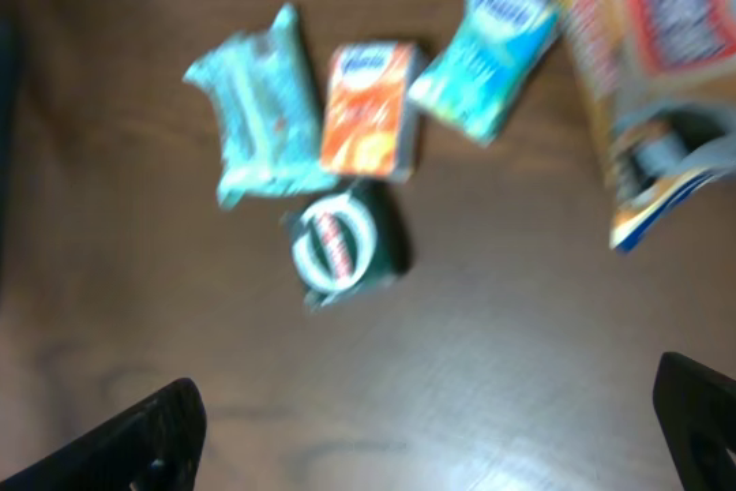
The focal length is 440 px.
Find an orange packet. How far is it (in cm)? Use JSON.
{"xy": [370, 130], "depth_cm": 24.9}
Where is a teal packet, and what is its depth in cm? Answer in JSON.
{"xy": [466, 87], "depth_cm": 22.6}
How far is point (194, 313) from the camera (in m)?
0.34
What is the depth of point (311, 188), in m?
0.29
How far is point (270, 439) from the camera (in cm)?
31.8
